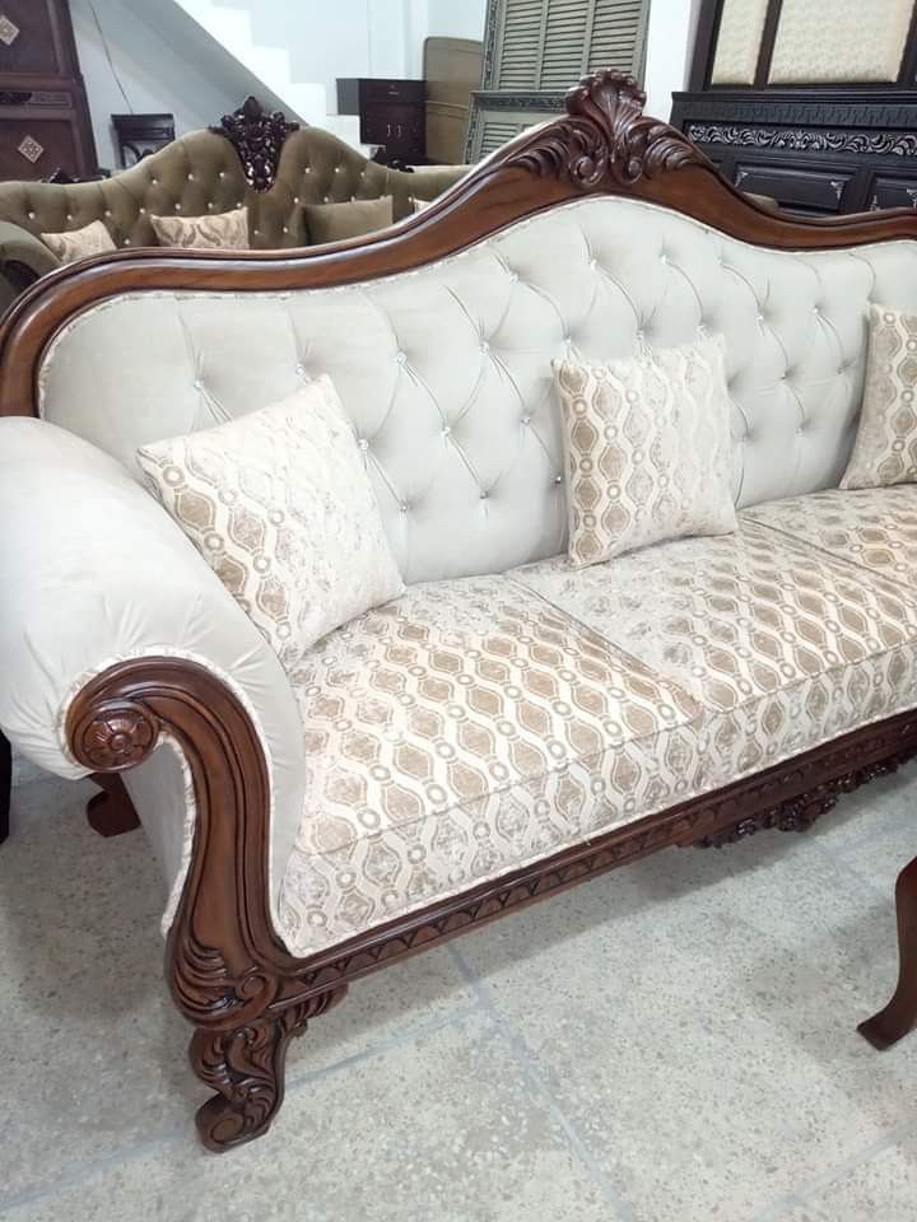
| the beige patterned throw pillow located at (283, 514) est. width | 1.2 feet |
| nearer to lens (the floral wood carving located at (605, 138) / the beige patterned throw pillow located at (283, 514)) | the beige patterned throw pillow |
| length of the floral wood carving located at (605, 138) | 1.3 feet |
